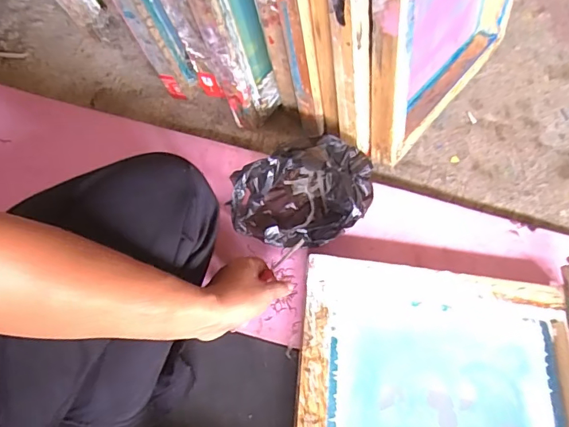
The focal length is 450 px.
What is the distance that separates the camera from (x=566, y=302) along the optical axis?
60.0 cm

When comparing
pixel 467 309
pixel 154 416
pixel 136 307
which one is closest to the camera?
pixel 136 307

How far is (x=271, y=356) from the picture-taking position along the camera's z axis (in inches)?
23.16

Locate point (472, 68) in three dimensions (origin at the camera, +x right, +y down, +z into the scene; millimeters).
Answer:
(323, -251, 779)

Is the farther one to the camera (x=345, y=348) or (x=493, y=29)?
(x=493, y=29)

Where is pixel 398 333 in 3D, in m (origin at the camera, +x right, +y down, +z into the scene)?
(0.148, 0.156, 0.597)

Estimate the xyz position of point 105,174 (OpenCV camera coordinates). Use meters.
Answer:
(-0.199, -0.044, 0.495)

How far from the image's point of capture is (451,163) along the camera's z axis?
74.2 cm

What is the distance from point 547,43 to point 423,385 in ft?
2.260

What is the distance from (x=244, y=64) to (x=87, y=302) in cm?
39.8

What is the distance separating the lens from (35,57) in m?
0.746

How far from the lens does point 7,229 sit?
0.334 meters

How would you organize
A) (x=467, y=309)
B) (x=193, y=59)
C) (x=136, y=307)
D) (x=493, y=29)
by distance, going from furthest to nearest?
(x=493, y=29), (x=193, y=59), (x=467, y=309), (x=136, y=307)

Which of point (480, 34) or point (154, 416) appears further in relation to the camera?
point (480, 34)

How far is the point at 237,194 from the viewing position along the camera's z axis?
1.868 feet

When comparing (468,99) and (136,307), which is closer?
(136,307)

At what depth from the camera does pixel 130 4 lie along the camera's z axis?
0.594 meters

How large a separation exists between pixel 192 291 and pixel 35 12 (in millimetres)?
632

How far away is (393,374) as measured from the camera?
1.906 feet

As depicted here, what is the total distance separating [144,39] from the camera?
25.40 inches

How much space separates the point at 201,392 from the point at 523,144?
0.642 metres

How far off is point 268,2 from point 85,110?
33.1 cm

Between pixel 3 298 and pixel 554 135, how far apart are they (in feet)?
2.717
